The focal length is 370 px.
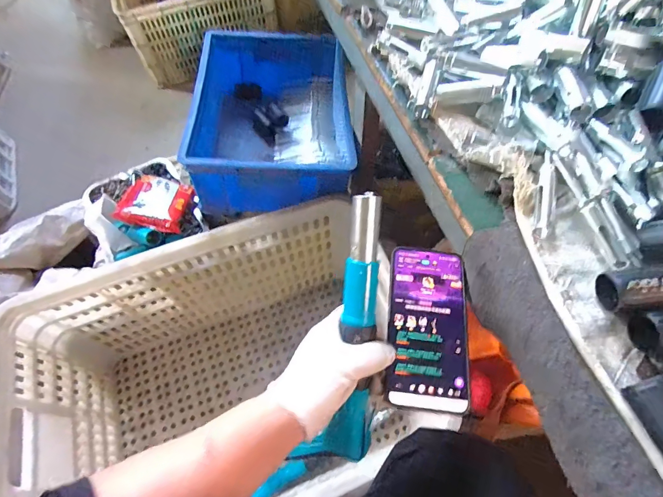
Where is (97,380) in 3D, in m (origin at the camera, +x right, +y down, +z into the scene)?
(-0.537, 0.303, 0.856)

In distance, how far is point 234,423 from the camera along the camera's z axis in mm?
304

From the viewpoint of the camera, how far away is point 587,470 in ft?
0.91

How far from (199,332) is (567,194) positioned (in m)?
0.86

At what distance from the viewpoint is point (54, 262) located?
890 mm

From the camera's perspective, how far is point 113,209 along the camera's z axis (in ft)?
2.27

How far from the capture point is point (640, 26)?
406 mm

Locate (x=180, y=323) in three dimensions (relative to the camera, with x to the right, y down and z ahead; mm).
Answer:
(-363, 180, 894)

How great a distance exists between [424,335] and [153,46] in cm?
141.3

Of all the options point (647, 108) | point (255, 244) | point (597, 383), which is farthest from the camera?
point (255, 244)

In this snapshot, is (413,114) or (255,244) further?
(255,244)

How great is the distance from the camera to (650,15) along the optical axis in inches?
15.87

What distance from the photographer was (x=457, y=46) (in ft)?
1.55

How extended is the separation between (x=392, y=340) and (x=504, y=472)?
0.688 feet

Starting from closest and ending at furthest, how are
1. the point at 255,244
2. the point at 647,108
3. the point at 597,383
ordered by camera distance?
the point at 597,383
the point at 647,108
the point at 255,244

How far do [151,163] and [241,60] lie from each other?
32.5 cm

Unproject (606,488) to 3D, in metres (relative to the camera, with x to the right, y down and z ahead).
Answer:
(0.194, 0.170, 0.263)

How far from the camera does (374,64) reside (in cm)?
50.9

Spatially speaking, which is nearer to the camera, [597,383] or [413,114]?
[597,383]

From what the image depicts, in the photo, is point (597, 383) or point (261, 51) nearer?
point (597, 383)

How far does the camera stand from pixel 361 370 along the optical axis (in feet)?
1.03

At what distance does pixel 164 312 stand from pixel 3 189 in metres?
0.77

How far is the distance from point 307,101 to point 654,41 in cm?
65.9
